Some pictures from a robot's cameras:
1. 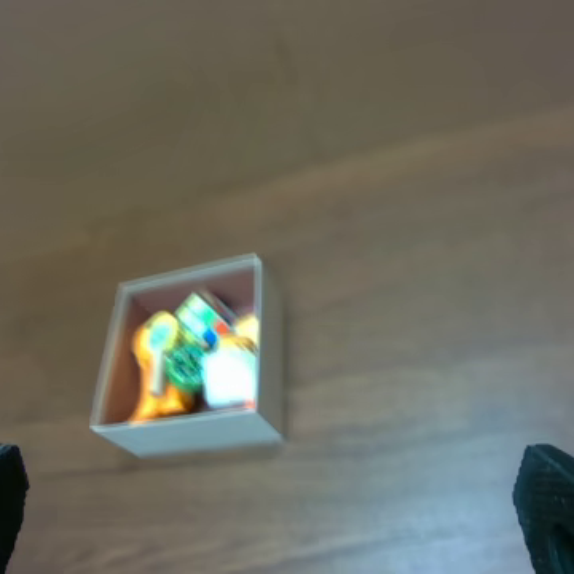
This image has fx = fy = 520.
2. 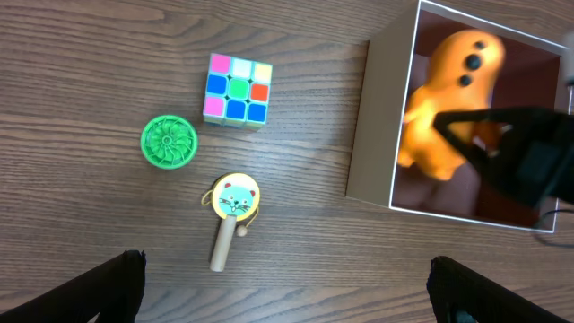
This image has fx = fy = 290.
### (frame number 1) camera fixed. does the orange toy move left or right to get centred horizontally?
right

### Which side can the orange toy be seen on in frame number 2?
right

